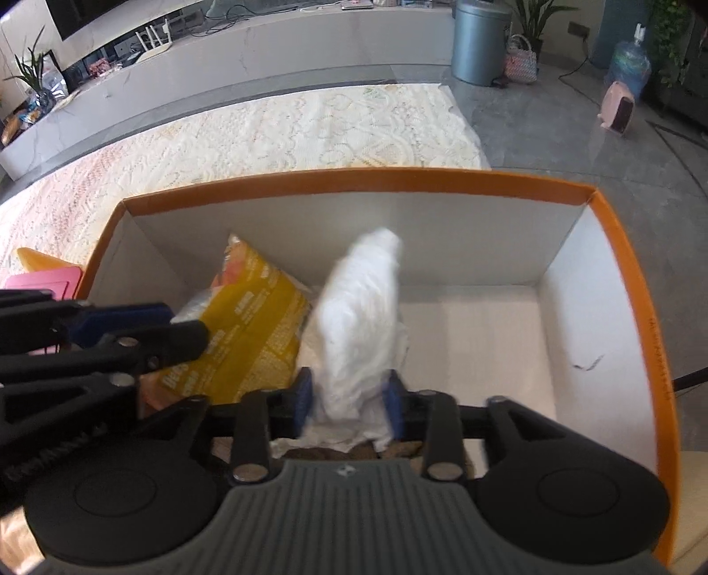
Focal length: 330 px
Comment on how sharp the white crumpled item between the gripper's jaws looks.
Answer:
It looks soft and slightly blurred, with little fine detail visible.
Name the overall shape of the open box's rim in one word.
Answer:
Rectangular
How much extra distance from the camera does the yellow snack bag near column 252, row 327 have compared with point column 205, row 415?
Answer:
0.099 m farther.
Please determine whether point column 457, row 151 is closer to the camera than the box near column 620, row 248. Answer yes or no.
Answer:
no
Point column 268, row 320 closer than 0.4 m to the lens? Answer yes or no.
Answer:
yes
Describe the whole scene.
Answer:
A black gripper reaches over an open white box with an orange-brown rim, with a crumpled white item between its jaws and a yellow packet lying to the left. The box sits by a pale, lace-patterned cloth. Behind it are a grey tiled floor, a long low white ledge, a blue-grey bin, potted plants and a large water bottle.
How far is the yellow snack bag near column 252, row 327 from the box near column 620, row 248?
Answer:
Roughly 0.206 m in a straight line.
